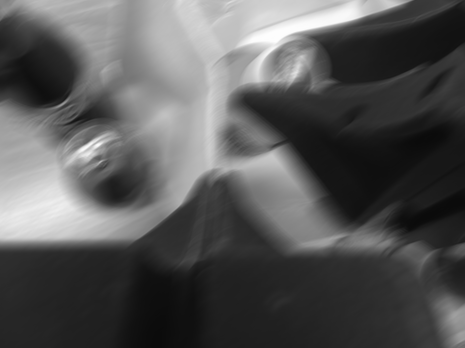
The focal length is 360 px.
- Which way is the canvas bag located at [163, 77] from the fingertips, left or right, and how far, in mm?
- Left 34 mm
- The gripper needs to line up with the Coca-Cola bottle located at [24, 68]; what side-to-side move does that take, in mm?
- Left 98 mm
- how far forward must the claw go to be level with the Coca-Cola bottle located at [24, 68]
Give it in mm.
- 60 mm
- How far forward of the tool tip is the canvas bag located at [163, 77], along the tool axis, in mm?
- 76 mm
